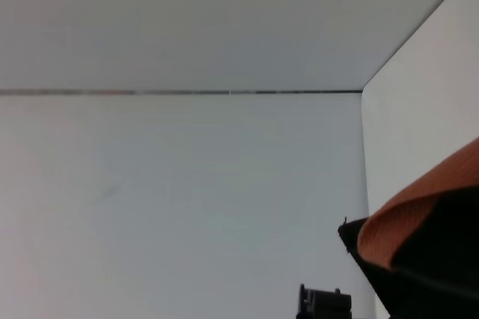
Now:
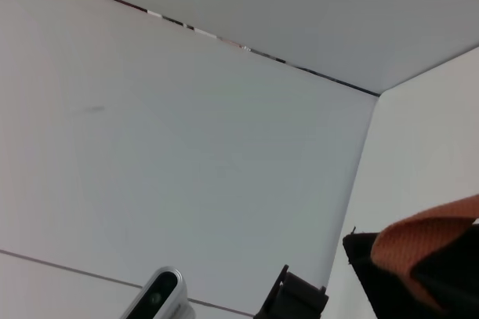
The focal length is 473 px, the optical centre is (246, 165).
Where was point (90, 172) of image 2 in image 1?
[129, 249]
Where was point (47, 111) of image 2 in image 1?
[76, 208]
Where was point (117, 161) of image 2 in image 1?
[149, 231]
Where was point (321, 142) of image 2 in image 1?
[325, 151]
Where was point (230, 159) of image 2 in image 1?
[248, 195]
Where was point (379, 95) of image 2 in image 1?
[361, 91]
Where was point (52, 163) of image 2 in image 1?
[94, 252]
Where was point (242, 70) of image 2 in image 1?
[232, 112]
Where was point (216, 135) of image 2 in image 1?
[229, 178]
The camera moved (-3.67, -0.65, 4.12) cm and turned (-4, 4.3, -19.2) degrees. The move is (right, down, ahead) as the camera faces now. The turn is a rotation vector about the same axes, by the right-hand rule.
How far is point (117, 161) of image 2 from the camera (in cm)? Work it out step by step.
In image 1: (149, 231)
Lens distortion: small
With the camera's turn undone = (149, 231) rotated by (4, -4.3, 19.2) degrees = (101, 157)
Disparity in x = 101 - 117 = -16 px
Pixels from centre = 101 - 246 = -145 px
Depth = (focal length · move right - pixels from centre · move ahead) / disparity = (473 · (-3.67) - (-145) · 4.12) / (-16) = (-1735.91 - (-597.4)) / (-16) = -1138.51 / (-16) = 71.2 cm
